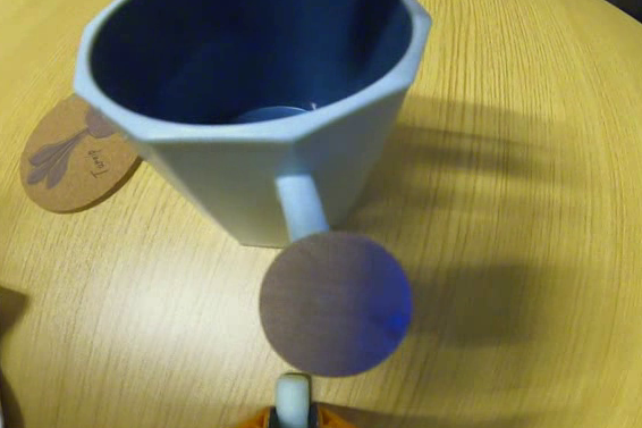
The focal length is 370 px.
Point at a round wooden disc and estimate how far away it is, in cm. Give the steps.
Position in the image: (337, 303)
Edge pixels: (259, 304), (413, 304)
Span in pixels = 413 - 259 = 154 px
Real span ≈ 1.7 cm
Depth = focal length · real span / span in pixels = 370 · 1.7 / 154 = 4.1 cm
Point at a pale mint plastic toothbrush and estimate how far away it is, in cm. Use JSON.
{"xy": [290, 400], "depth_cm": 11.8}
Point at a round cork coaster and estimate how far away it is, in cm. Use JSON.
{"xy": [77, 156], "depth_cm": 14.6}
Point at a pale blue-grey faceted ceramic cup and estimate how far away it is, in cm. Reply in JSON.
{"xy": [247, 82], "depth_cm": 11.1}
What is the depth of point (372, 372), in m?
0.12
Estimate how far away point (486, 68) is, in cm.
14.4
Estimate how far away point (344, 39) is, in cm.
8.1
